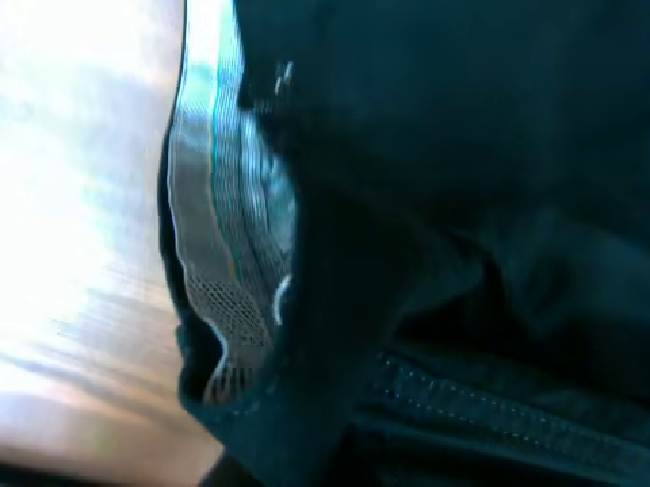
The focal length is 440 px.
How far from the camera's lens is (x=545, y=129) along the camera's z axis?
0.30m

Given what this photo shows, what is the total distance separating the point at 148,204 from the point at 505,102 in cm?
24.9

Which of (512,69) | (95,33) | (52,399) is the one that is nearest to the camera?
(95,33)

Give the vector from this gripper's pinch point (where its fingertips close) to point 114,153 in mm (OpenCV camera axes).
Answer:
(-131, -93, 184)

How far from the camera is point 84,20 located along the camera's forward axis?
247 mm

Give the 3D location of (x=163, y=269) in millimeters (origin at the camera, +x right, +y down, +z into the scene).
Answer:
(-119, 19, 315)

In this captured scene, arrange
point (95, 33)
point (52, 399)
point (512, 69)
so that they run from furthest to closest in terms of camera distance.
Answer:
point (52, 399), point (512, 69), point (95, 33)

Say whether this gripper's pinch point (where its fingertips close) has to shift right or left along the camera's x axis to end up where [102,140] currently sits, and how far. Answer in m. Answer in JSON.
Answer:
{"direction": "left", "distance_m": 0.137}

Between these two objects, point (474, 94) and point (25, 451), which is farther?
point (25, 451)

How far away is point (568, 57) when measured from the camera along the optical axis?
0.957 feet

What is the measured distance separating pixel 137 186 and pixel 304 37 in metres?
0.15

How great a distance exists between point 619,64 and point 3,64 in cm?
38.7

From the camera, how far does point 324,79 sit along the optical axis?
0.28 metres

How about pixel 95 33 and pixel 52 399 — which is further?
pixel 52 399

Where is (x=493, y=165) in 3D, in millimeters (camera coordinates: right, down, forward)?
(115, -53, 308)

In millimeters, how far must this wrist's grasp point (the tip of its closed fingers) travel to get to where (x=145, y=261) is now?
249

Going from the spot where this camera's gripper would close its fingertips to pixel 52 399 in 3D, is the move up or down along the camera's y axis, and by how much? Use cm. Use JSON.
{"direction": "down", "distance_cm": 9.5}

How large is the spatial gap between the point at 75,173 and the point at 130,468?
274 mm

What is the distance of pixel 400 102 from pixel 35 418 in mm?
383

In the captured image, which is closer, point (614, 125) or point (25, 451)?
point (614, 125)

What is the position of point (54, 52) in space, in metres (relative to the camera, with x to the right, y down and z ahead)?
(-0.162, -0.115, 0.251)

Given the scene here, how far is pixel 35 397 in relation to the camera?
342 mm

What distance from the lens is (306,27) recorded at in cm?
27.1

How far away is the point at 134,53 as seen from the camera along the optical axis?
258mm

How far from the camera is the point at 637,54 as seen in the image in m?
0.30

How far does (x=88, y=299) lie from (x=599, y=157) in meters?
0.38

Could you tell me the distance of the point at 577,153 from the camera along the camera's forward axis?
1.025ft
